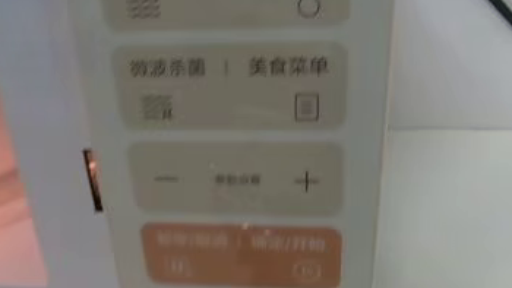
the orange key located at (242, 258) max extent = 6 cm
